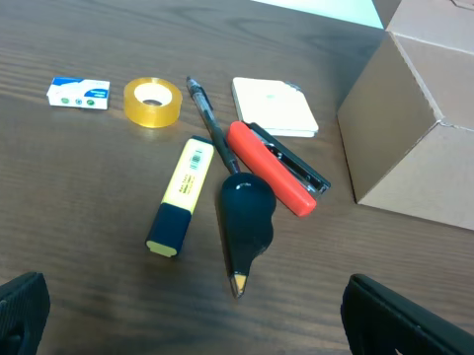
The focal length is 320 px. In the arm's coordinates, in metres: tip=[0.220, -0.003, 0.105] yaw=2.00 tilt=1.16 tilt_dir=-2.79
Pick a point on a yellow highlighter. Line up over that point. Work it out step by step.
Yellow highlighter: at (165, 240)
Going straight down, the gripper lands: below the image
Gap right in the image: about 0.001 m
Gap up in the image: about 0.071 m
Image right, in the arm's axes = (cos(yaw), sin(yaw)) = (cos(2.00), sin(2.00)) = (-0.416, 0.909)
Image up, in the arm's axes = (-sin(yaw), cos(yaw)) = (-0.909, -0.416)
Move = gap right * image right + gap up * image up = 0.001 * (-0.416, 0.909) + 0.071 * (-0.909, -0.416) = (-0.065, -0.029) m
New position = tip + move = (0.220, -0.003) + (-0.065, -0.029) = (0.155, -0.032) m
Length of the move = sqrt((-0.065)^2 + (-0.029)^2) = 0.071 m
Already lined up (within 0.02 m)? 0.071 >= 0.02, so no
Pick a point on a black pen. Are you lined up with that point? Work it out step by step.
Black pen: at (200, 98)
Going straight down, the gripper lands: below the image
Gap right in the image: about 0.027 m
Gap up in the image: about 0.239 m
Image right, in the arm's axes = (cos(yaw), sin(yaw)) = (cos(2.00), sin(2.00)) = (-0.416, 0.909)
Image up, in the arm's axes = (-sin(yaw), cos(yaw)) = (-0.909, -0.416)
Move = gap right * image right + gap up * image up = 0.027 * (-0.416, 0.909) + 0.239 * (-0.909, -0.416) = (-0.228, -0.075) m
New position = tip + move = (0.220, -0.003) + (-0.228, -0.075) = (-0.008, -0.078) m
Length of the move = sqrt((-0.228)^2 + (-0.075)^2) = 0.240 m
Lined up (within 0.02 m)? 0.240 >= 0.02, so no
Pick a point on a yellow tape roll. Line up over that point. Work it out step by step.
Yellow tape roll: at (152, 95)
Going straight down, the gripper lands: below the image
Gap right in the image: about -0.022 m
Gap up in the image: about 0.227 m
Image right, in the arm's axes = (cos(yaw), sin(yaw)) = (cos(2.00), sin(2.00)) = (-0.416, 0.909)
Image up, in the arm's axes = (-sin(yaw), cos(yaw)) = (-0.909, -0.416)
Move = gap right * image right + gap up * image up = -0.022 * (-0.416, 0.909) + 0.227 * (-0.909, -0.416) = (-0.197, -0.114) m
New position = tip + move = (0.220, -0.003) + (-0.197, -0.114) = (0.023, -0.117) m
Length of the move = sqrt((-0.197)^2 + (-0.114)^2) = 0.228 m
Already lined up (within 0.02 m)? 0.228 >= 0.02, so no
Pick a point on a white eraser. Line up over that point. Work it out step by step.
White eraser: at (73, 92)
Going straight down, the gripper lands: below the image
Gap right in the image: about -0.093 m
Gap up in the image: about 0.213 m
Image right, in the arm's axes = (cos(yaw), sin(yaw)) = (cos(2.00), sin(2.00)) = (-0.416, 0.909)
Image up, in the arm's axes = (-sin(yaw), cos(yaw)) = (-0.909, -0.416)
Move = gap right * image right + gap up * image up = -0.093 * (-0.416, 0.909) + 0.213 * (-0.909, -0.416) = (-0.155, -0.173) m
New position = tip + move = (0.220, -0.003) + (-0.155, -0.173) = (0.065, -0.176) m
Length of the move = sqrt((-0.155)^2 + (-0.173)^2) = 0.232 m
Already lined up (within 0.02 m)? 0.232 >= 0.02, so no
